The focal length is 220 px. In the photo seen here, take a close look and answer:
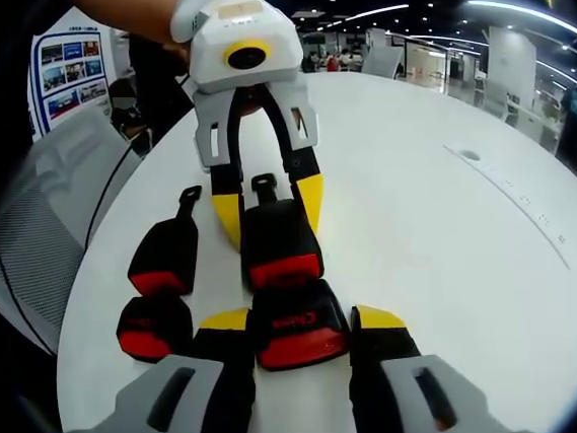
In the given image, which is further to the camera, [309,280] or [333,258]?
[333,258]

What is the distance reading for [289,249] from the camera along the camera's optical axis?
131 millimetres

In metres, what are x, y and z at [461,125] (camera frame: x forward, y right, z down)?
(0.391, 0.459, -0.244)

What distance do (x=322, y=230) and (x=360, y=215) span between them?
4.0 cm

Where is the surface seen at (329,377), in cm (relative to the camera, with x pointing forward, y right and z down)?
(9.4, 2.2, 9.1)

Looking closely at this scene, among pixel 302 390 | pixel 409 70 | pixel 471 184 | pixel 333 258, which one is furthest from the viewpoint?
pixel 409 70

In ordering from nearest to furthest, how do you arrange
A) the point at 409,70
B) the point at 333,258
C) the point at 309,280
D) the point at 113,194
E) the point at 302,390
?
1. the point at 302,390
2. the point at 309,280
3. the point at 333,258
4. the point at 113,194
5. the point at 409,70

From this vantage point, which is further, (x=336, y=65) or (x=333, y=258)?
(x=336, y=65)

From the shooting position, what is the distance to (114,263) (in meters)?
0.178

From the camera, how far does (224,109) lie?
0.136 m

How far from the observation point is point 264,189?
22.5 cm

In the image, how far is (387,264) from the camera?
0.481 feet

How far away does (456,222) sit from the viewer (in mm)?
164

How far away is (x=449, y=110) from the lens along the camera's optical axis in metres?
0.492

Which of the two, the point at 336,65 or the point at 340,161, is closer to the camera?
the point at 340,161

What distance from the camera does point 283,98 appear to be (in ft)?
0.476

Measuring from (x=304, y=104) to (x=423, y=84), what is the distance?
20.065ft

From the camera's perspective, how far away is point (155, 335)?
0.093 metres

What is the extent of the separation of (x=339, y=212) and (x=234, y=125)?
4.73 inches

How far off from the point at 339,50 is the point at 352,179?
6.729 meters

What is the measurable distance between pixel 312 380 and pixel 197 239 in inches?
5.97

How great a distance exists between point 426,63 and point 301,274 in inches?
260.87

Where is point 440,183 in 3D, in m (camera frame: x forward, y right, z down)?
(0.215, 0.188, -0.042)
